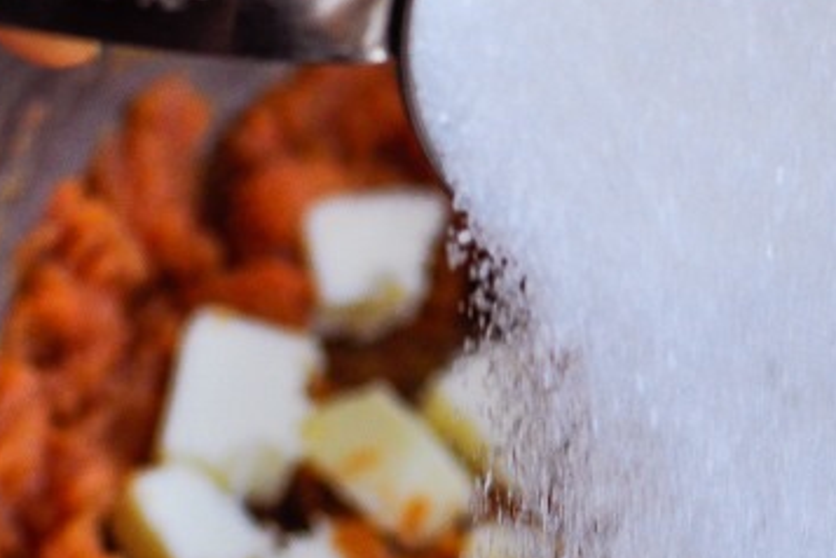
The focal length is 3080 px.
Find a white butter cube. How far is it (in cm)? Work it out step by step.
Position in the image: (240, 402)
Opposite edges: (237, 495), (240, 315)
Span in pixels = sqrt((240 - 237)**2 + (495 - 315)**2) = 180 px
Real span ~ 2.4 cm
Distance from the camera = focal length * real span / span in pixels = 3080 * 2.4 / 180 = 41.1 cm
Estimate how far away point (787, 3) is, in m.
0.320
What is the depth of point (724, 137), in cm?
32.5
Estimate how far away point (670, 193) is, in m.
0.328
